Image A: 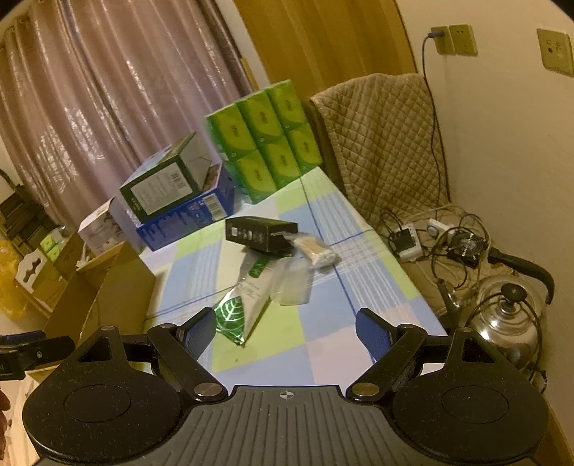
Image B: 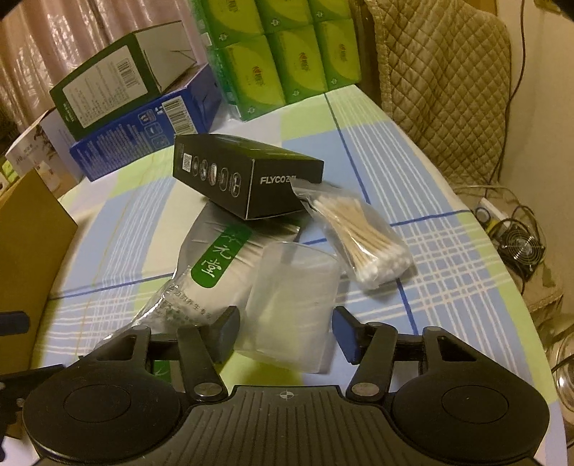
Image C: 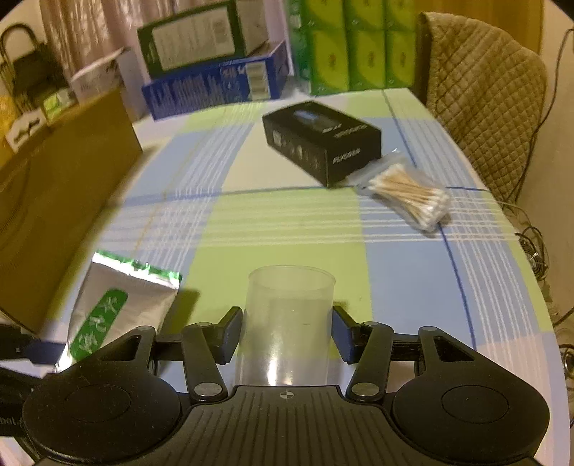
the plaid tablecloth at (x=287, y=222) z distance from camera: 245 mm
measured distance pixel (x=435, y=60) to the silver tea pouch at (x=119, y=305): 695 mm
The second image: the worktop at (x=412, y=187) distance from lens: 229 mm
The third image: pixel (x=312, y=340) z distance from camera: 121 mm
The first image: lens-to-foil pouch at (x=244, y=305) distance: 403 mm
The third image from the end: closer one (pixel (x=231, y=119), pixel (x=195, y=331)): pixel (x=195, y=331)
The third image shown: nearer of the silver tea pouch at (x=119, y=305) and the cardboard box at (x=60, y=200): the silver tea pouch
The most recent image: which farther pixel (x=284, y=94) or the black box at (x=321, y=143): pixel (x=284, y=94)
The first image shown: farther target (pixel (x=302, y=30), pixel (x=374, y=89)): pixel (x=374, y=89)
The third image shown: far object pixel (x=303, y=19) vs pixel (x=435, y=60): pixel (x=435, y=60)
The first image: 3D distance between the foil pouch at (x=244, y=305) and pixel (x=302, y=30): 766 mm
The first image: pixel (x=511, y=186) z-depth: 539 mm
